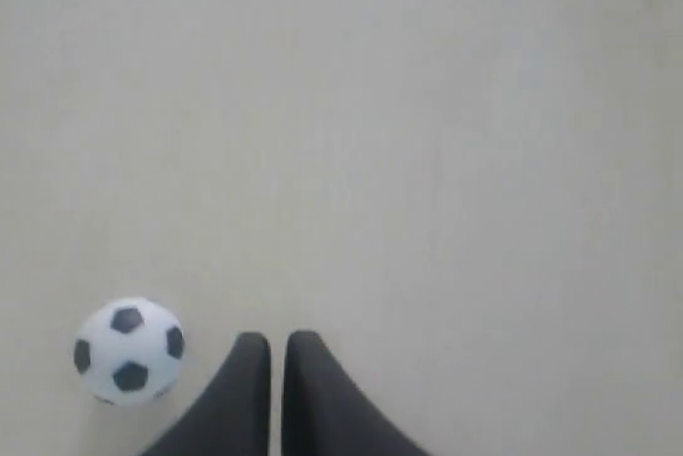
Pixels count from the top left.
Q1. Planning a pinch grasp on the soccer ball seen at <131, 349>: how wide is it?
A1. 0.033 meters

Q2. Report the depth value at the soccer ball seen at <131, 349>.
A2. 0.186 meters

